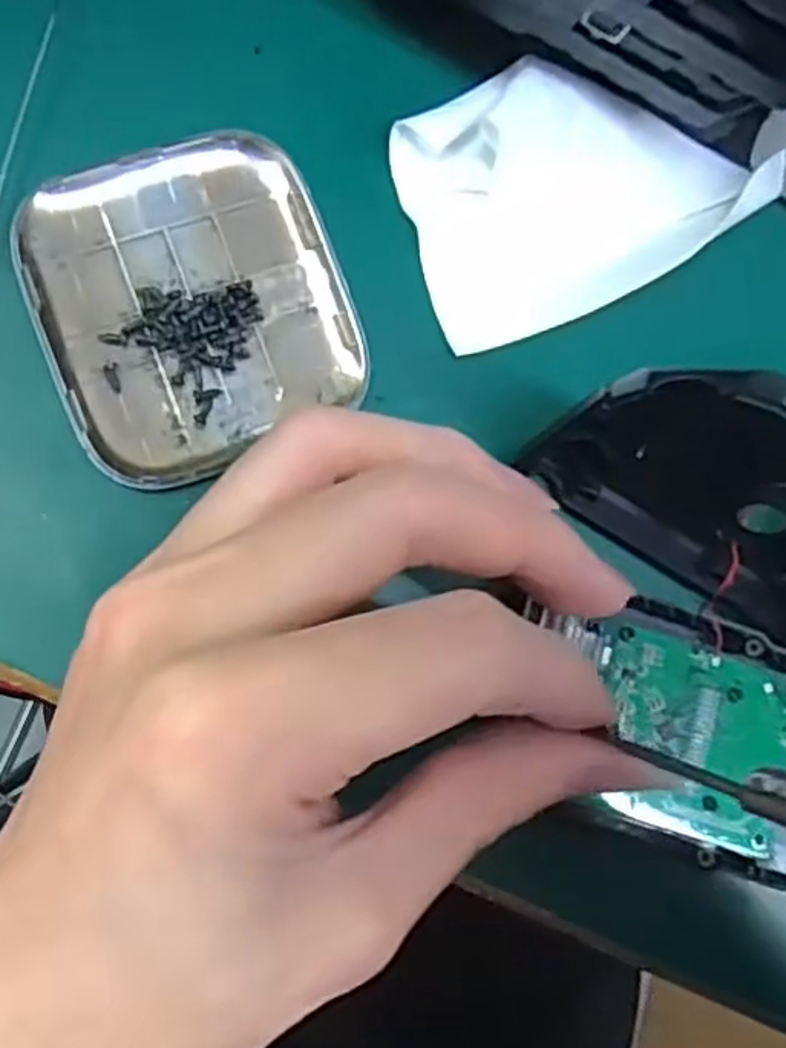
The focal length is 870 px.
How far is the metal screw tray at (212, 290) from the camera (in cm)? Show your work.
Endpoints: (103, 164), (219, 474)
Real span ≈ 7.5 cm
Span in the image = √((219 − 103)² + (474 − 164)²) = 331 px
Distance from the camera = focal length × real span / span in the image = 870 × 7.5 / 331 = 19.7 cm
